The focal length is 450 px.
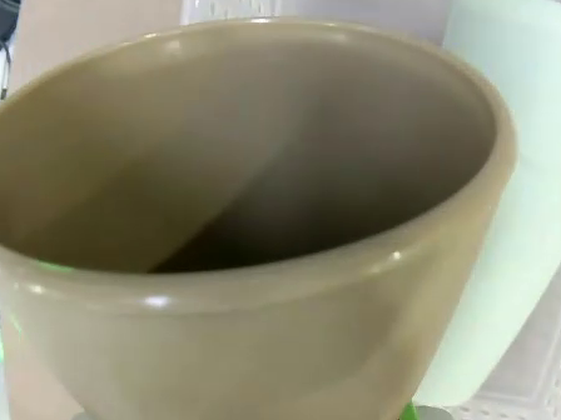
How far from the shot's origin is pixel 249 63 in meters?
0.11

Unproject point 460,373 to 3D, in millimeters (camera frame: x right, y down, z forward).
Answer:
(70, 62, 159)

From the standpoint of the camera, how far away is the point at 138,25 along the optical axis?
0.26 meters

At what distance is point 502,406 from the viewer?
0.22 meters

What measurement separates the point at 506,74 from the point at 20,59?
322 millimetres

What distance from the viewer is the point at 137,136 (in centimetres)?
10.6

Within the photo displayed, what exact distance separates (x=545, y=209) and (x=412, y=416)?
0.08 meters

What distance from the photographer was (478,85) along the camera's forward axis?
7.2 cm

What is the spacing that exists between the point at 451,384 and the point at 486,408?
9.5 centimetres

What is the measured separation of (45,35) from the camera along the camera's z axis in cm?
28.4

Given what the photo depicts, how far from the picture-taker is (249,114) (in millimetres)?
113

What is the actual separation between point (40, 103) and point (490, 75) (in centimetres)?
13.0

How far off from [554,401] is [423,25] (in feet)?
0.70

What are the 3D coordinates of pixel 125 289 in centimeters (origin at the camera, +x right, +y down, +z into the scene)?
(-1.5, 0.8, 4.1)

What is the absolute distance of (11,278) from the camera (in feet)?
0.14

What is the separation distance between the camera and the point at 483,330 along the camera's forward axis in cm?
14.9

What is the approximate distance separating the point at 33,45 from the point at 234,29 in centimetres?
26.5

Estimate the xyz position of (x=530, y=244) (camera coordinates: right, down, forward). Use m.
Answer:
(0.083, 0.010, 0.135)
